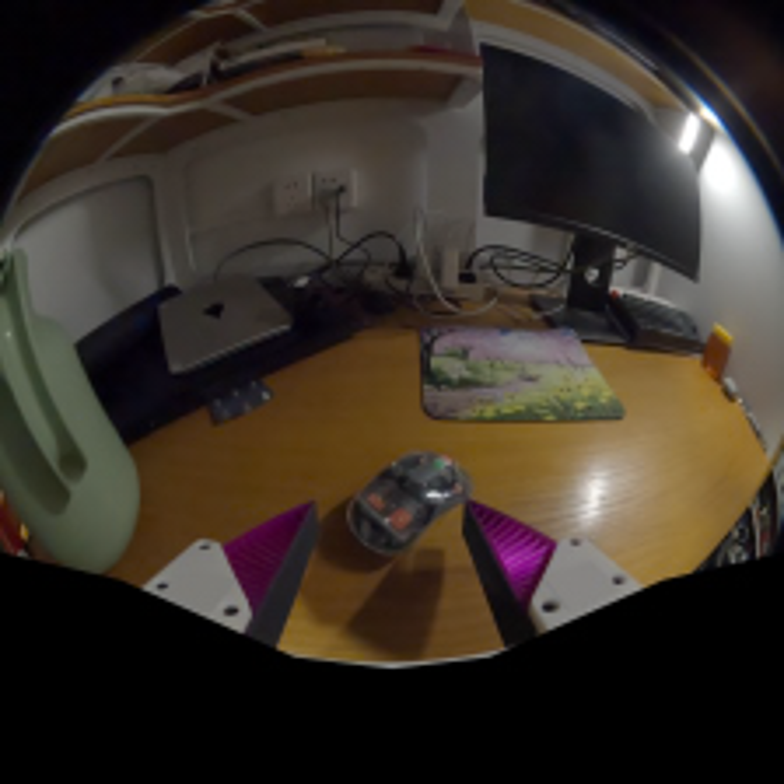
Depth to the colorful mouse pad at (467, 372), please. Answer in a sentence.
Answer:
The scene depth at the colorful mouse pad at (467, 372) is 36.7 cm.
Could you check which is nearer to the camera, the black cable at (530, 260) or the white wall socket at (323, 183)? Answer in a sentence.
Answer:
Between the white wall socket at (323, 183) and the black cable at (530, 260), the nearer to the camera turns out to be the white wall socket.
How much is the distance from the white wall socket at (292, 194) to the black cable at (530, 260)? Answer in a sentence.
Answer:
The white wall socket at (292, 194) and the black cable at (530, 260) are 55.4 cm apart.
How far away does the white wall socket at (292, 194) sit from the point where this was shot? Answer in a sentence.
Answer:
Measured from the camera, the white wall socket at (292, 194) is 50.8 cm away.
